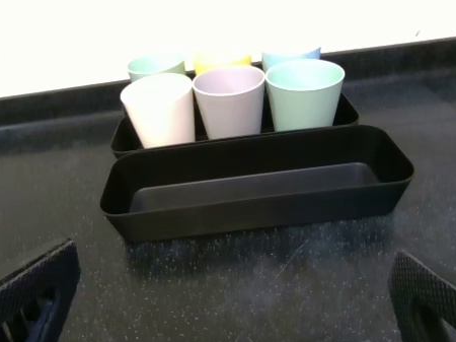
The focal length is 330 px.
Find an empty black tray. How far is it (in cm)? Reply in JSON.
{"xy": [254, 187], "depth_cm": 33.7}
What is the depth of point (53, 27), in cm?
45.8
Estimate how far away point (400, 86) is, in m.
0.470
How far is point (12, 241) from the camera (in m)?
0.321
